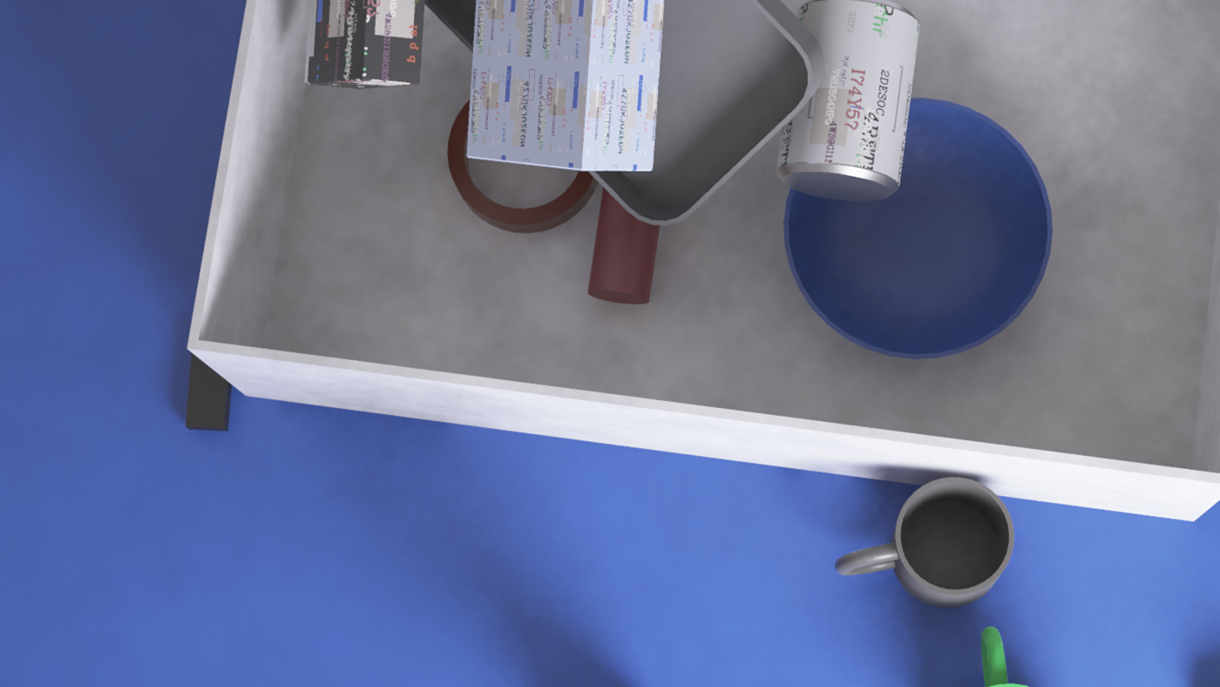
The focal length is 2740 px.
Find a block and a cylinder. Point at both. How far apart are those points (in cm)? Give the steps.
Block: at (207, 398), depth ≈ 173.8 cm
Cylinder: at (622, 255), depth ≈ 170.5 cm
Offset across the image ≈ 27.8 cm
Depth offset = 173.8 - 170.5 = 3.3 cm
Total distance = √(offset across the image² + depth offset²) = √(27.8² + 3.3²) = 28.0 cm
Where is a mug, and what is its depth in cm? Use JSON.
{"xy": [943, 544], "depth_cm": 169.7}
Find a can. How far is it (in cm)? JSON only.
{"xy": [853, 102], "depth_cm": 162.0}
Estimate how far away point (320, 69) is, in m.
1.650
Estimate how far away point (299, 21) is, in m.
1.738
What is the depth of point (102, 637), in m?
1.728
